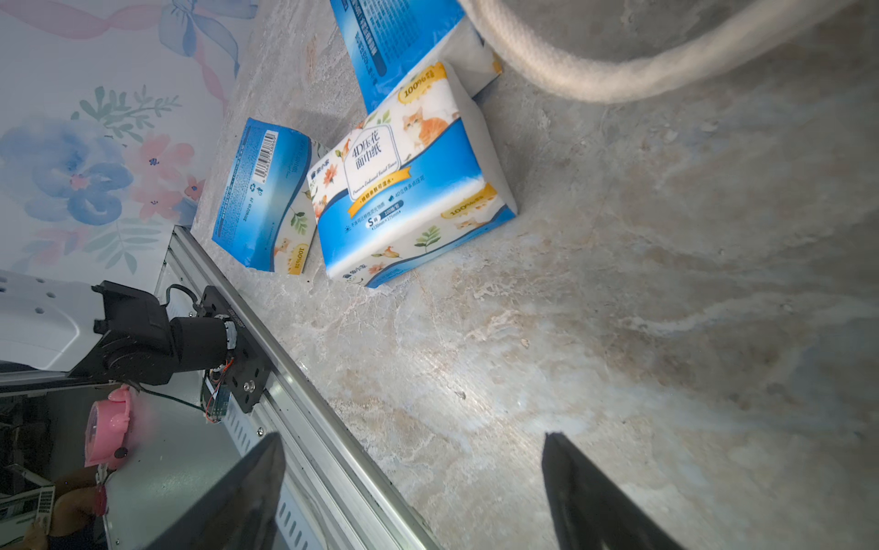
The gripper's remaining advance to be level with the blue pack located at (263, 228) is 22.4 centimeters.
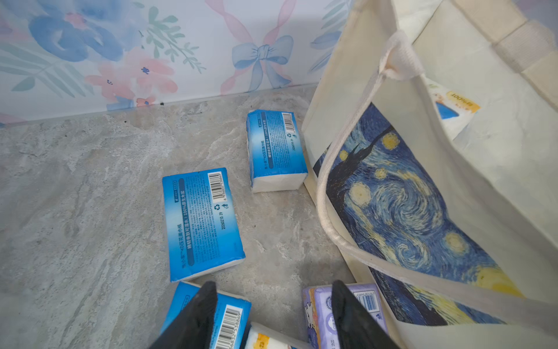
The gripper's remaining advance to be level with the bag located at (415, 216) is 10.8 centimeters.
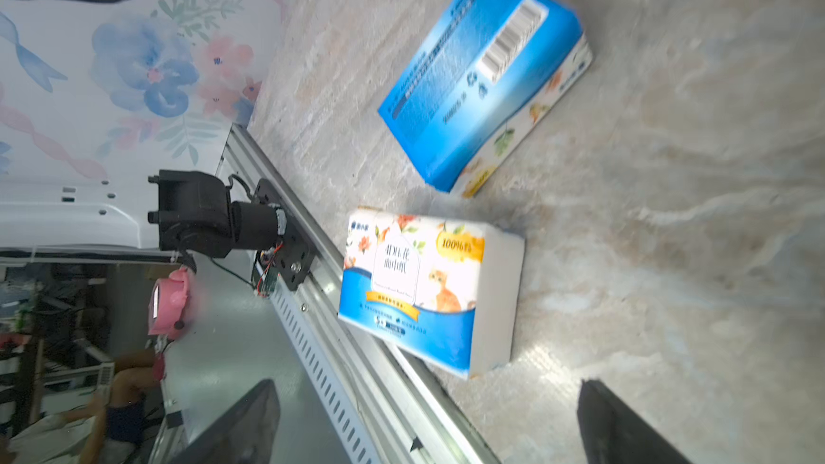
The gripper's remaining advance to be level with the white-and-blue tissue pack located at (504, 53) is 17.5 centimeters.
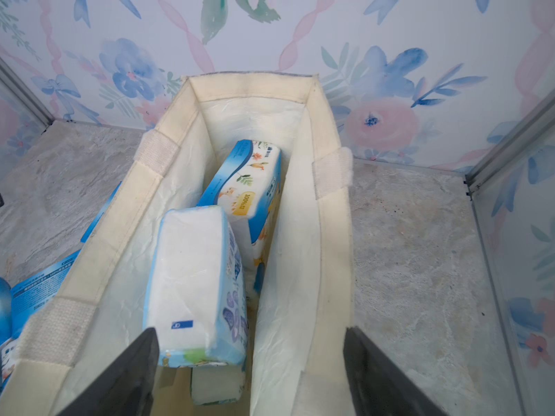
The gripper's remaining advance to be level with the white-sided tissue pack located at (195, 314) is 4.6 centimeters.
